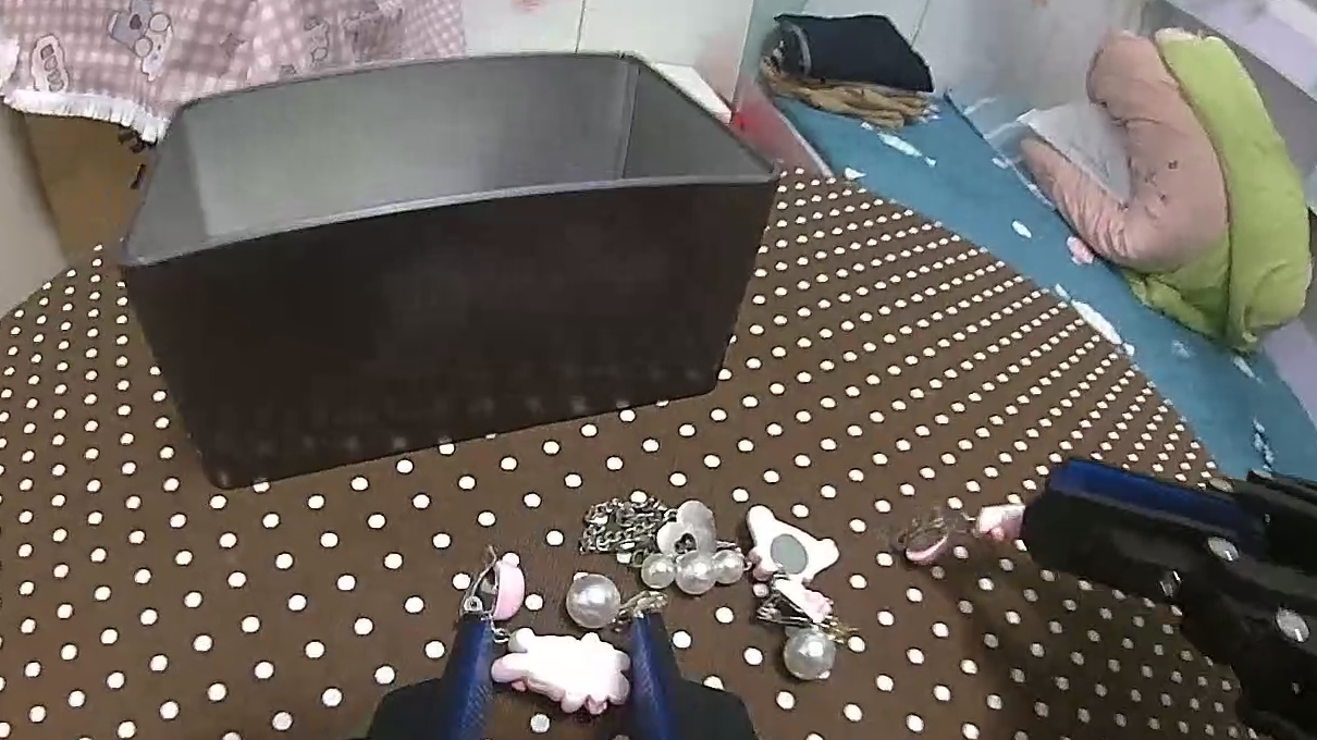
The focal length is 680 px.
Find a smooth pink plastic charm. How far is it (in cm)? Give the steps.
Position in the image: (565, 665)
Opposite edges: (558, 705), (562, 635)
Size in pixels = √((562 - 558)² + (705 - 635)²) = 70 px
Actual size ≈ 1.4 cm
Depth = focal length · actual size / size in pixels = 680 · 1.4 / 70 = 13.6 cm
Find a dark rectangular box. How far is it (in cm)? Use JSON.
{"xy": [445, 325], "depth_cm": 14.0}
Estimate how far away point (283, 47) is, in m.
0.580
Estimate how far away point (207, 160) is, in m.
0.168
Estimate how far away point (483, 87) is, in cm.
18.6
